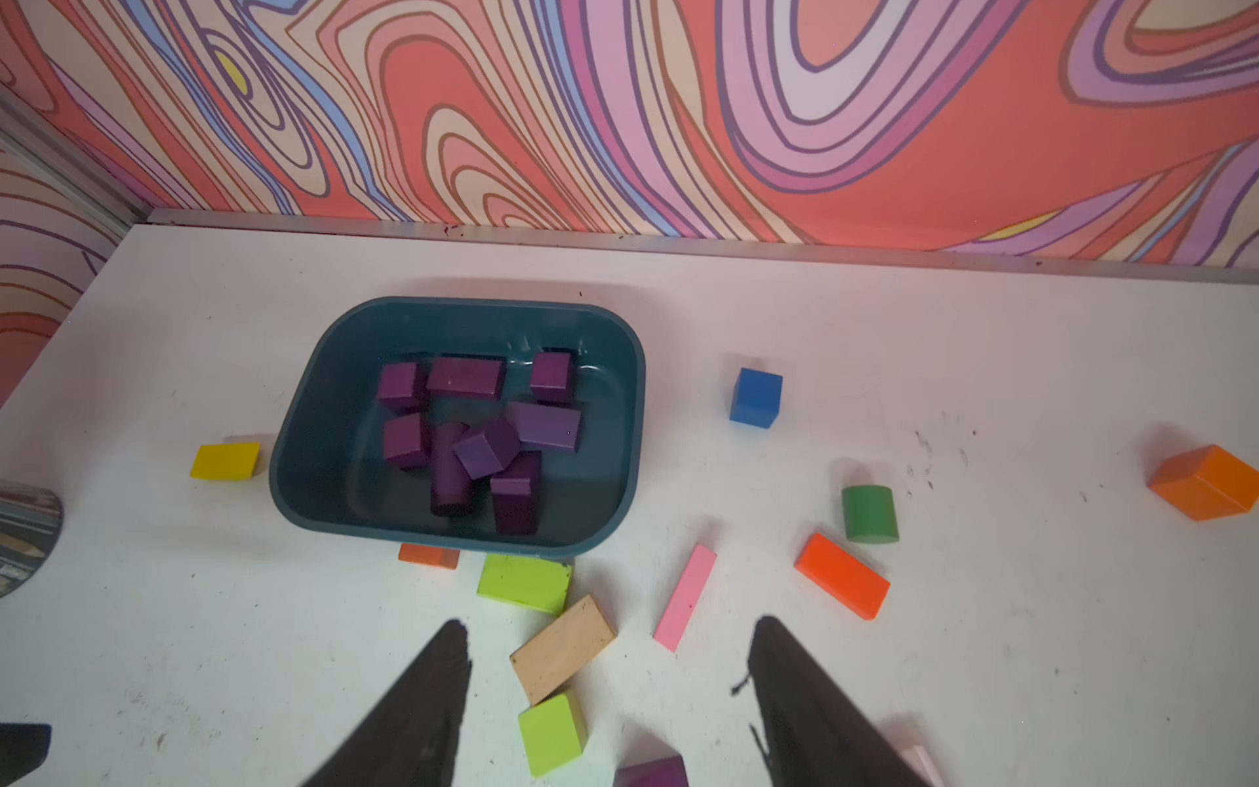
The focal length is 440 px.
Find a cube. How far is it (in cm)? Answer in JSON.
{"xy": [758, 386], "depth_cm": 32.3}
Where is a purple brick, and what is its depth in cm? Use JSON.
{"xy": [469, 378], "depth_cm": 36.4}
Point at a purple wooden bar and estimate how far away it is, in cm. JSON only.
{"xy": [452, 484], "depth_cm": 31.6}
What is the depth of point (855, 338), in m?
0.37
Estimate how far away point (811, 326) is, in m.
0.37
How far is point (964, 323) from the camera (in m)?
0.36
